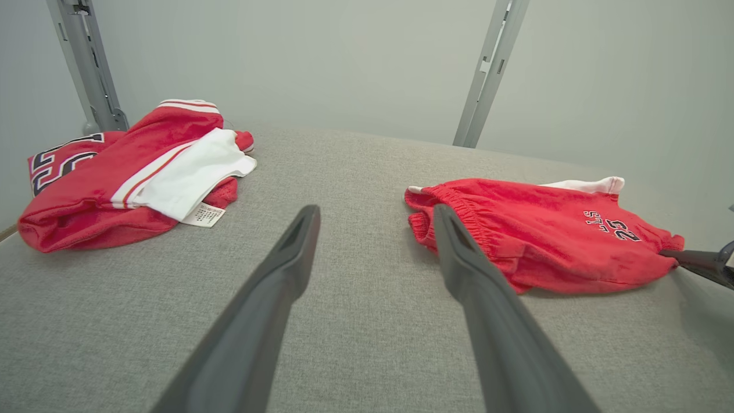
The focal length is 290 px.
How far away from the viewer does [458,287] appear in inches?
3.24

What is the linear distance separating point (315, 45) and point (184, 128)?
481 millimetres

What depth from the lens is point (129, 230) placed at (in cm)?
23.5

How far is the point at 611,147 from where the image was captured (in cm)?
83.6

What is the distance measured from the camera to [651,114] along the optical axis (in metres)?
0.78

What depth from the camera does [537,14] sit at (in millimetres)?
649

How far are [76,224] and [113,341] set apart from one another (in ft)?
0.36

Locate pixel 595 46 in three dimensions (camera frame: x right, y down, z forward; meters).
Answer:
(0.585, -0.409, 0.683)

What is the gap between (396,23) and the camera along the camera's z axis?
66.4 centimetres

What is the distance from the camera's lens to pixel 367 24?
0.67 m

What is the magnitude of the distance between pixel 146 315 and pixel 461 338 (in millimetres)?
231

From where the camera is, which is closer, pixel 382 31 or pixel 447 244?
pixel 447 244

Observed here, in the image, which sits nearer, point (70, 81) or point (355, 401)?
point (355, 401)

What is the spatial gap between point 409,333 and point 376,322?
2.5cm

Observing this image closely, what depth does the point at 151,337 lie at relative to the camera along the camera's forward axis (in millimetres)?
187

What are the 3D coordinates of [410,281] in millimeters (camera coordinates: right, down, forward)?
(38, 65, 246)

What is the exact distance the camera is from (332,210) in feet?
0.99

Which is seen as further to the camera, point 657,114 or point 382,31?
point 657,114

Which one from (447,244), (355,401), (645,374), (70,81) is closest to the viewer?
(447,244)

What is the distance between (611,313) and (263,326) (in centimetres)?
31.0

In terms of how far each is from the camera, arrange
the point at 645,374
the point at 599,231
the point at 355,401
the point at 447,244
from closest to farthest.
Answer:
the point at 447,244
the point at 355,401
the point at 645,374
the point at 599,231

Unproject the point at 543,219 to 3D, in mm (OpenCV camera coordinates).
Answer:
(175, 13, 279)

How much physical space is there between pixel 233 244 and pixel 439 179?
0.26 meters
